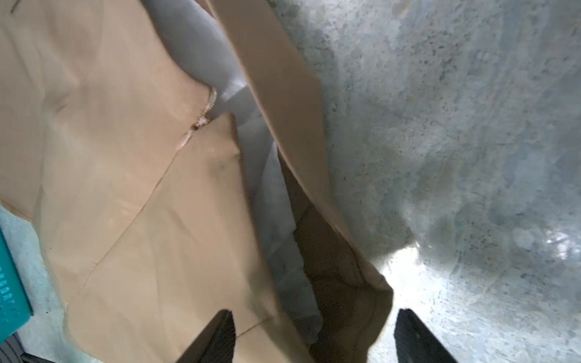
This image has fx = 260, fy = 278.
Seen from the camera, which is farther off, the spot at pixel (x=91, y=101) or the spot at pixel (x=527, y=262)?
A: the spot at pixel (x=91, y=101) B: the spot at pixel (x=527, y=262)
A
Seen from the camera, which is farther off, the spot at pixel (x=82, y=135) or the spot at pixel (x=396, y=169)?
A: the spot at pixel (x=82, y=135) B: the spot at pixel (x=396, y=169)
A
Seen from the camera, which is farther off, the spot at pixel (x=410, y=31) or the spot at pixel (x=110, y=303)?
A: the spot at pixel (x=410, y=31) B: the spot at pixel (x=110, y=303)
B
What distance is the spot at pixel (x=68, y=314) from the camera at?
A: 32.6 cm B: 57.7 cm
A
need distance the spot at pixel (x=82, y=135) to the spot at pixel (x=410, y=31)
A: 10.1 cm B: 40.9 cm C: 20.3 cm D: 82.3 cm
C
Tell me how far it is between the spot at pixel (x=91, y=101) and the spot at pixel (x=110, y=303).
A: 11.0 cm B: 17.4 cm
B
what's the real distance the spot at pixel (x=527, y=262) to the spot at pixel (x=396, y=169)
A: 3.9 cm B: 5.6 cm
B
